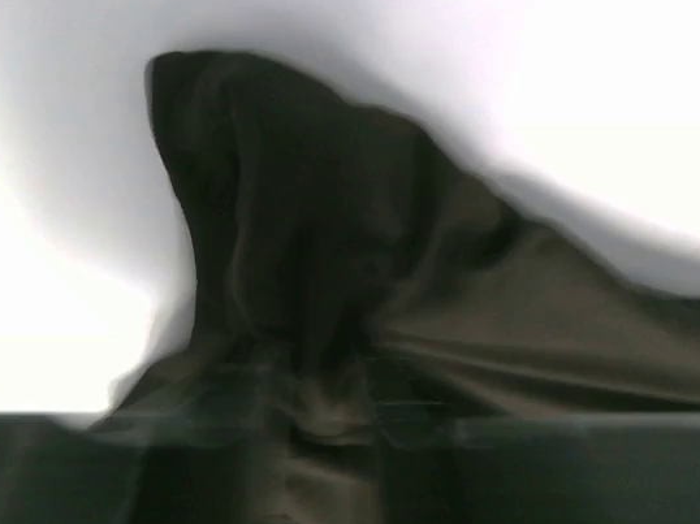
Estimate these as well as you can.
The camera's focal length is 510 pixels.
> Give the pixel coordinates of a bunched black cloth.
(329, 273)
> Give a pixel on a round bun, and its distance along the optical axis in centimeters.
I don't see the round bun anywhere in the frame.
